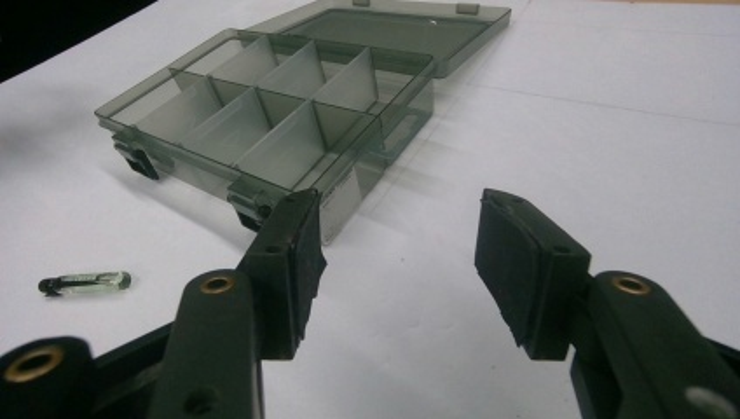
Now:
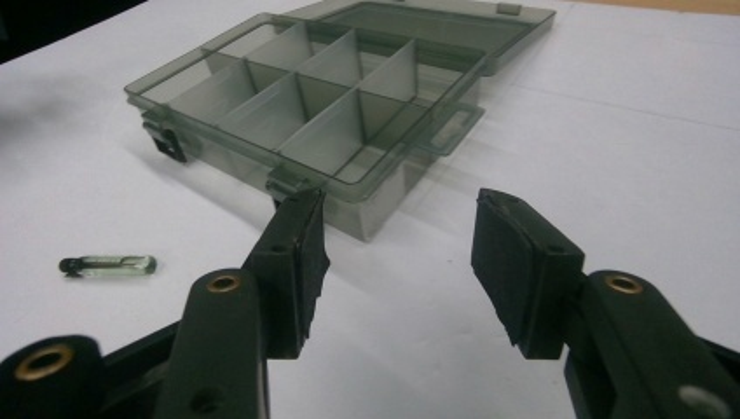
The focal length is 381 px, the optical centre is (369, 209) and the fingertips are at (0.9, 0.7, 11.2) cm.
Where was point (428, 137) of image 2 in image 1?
[379, 141]
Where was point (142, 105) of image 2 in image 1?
[112, 128]
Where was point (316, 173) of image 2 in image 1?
[270, 185]
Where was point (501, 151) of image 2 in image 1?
[455, 149]
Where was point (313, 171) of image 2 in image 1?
[267, 184]
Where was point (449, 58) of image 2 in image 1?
[402, 63]
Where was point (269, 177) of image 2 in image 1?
[229, 190]
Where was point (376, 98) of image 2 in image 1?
[330, 108]
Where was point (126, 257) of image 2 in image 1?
[101, 275]
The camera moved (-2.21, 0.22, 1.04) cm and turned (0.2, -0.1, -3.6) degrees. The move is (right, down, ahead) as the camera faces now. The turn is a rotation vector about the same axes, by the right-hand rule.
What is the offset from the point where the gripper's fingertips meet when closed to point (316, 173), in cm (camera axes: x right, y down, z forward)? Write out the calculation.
Match in image 1: (270, 185)
Lens distortion: small
With the camera's turn undone = (270, 185) rotated by (-0.2, 0.1, 3.6) degrees = (272, 180)
Shift in x = 272 - 316 = -44 px
Pixels from centre = 272 - 369 = -97 px
Depth = (focal length * move right - pixels from centre * move ahead) / shift = (381 * (-2.21) - (-97) * 1.04) / (-44) = (-842.01 - (-100.88)) / (-44) = -741.13 / (-44) = 16.8 cm
Right of the camera = (x - centre x) * depth / focal length = (316 - 369) * 16.8 / 381 = -2.3 cm
Down from the camera = (y - centre y) * depth / focal length = (173 - 209) * 16.8 / 381 = -1.6 cm
Offset = (right, down, depth) - fingertips = (-2.3, -1.6, 16.8) - (0.9, 0.7, 11.2) = (-3.2, -2.3, 5.6) cm
Would the fingertips close on that exact spot? no
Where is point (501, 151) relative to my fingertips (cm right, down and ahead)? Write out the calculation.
Match in image 1: (455, 149)
Lens distortion: small
With the camera's turn undone = (455, 149) rotated by (-0.2, 0.1, 3.6) degrees = (459, 156)
Shift in x = 459 - 501 = -42 px
Pixels from centre = 459 - 369 = 90 px
Depth = (focal length * move right - pixels from centre * move ahead) / shift = (381 * (-2.21) - 90 * 1.04) / (-42) = (-842.01 - 93.6) / (-42) = -935.61 / (-42) = 22.3 cm
Right of the camera = (x - centre x) * depth / focal length = (501 - 369) * 22.3 / 381 = 7.7 cm
Down from the camera = (y - centre y) * depth / focal length = (151 - 209) * 22.3 / 381 = -3.4 cm
Offset = (right, down, depth) - fingertips = (7.7, -3.4, 22.3) - (0.9, 0.7, 11.2) = (6.8, -4.1, 11.1) cm
Would the fingertips close on that exact spot? no
